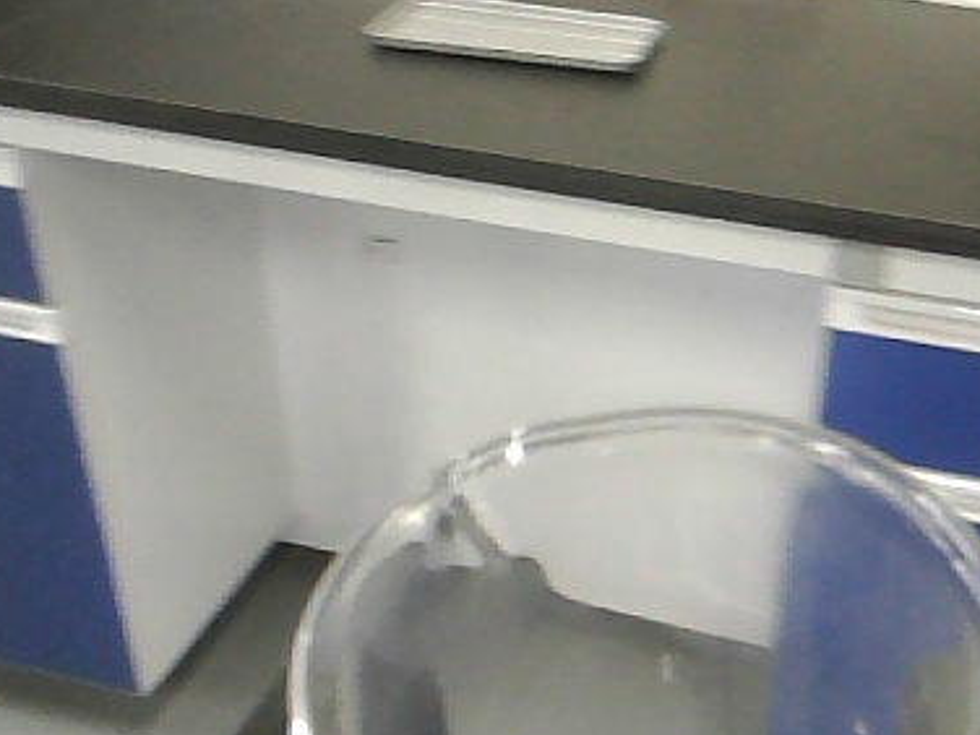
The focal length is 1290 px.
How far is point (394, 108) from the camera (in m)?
0.99
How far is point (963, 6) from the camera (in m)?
1.33
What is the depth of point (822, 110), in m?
1.04
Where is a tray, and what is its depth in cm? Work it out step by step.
Location: (514, 29)
Edges: (377, 16), (654, 48)
Apparent span = √((654 - 377)² + (48 - 16)²) = 279 px
Real span ≈ 25.2 cm
Distance from the camera = focal length · real span / apparent span = 1290 · 25.2 / 279 = 116.5 cm
